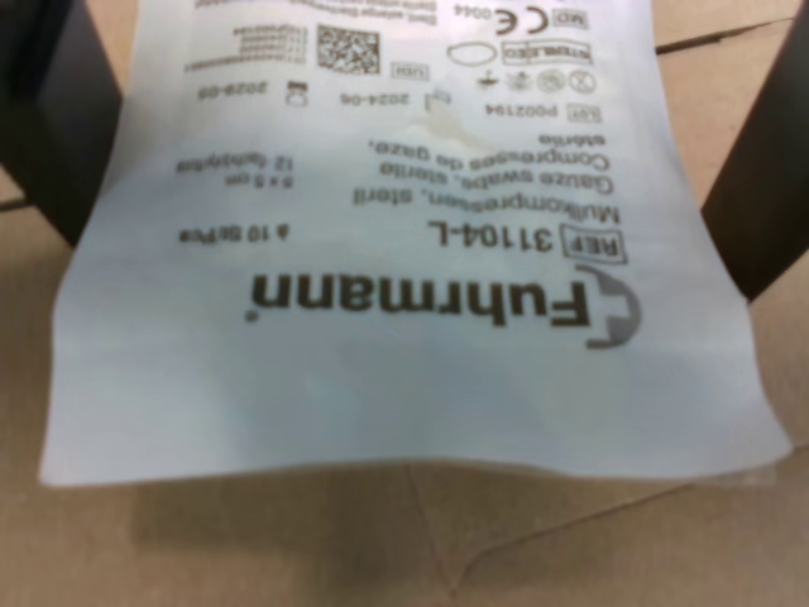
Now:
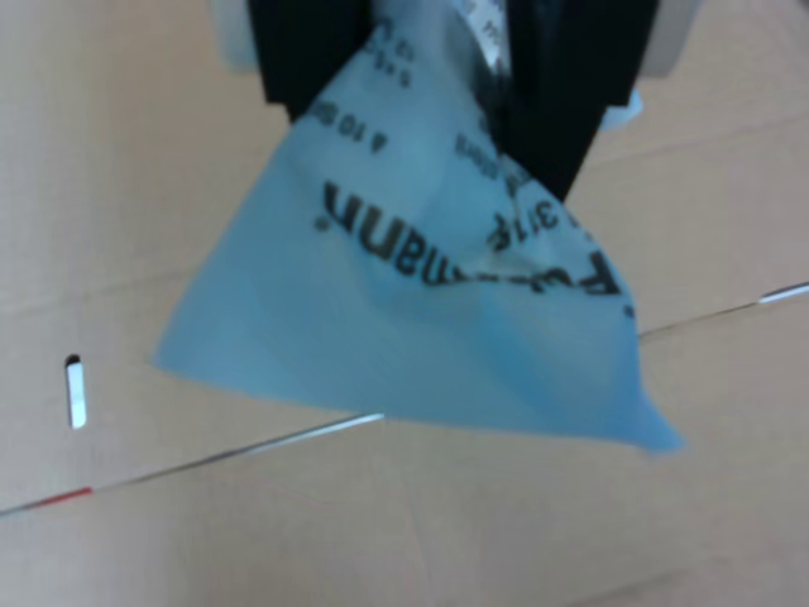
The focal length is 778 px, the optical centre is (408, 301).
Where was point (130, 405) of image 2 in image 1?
out of view
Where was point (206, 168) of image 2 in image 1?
out of view
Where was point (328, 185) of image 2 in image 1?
moved
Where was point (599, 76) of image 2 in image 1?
moved
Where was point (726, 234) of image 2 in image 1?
out of view
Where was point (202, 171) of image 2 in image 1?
out of view
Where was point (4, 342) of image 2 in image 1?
out of view
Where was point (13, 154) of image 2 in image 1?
out of view
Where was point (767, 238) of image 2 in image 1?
out of view
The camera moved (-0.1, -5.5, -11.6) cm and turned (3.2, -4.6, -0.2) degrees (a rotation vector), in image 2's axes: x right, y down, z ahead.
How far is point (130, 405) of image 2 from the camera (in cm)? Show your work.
Same point in image 1: out of view, so can't triangulate
Estimated depth ≈ 25.2 cm
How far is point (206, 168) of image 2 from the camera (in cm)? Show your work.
Same point in image 1: out of view, so can't triangulate
Estimated depth ≈ 30.4 cm
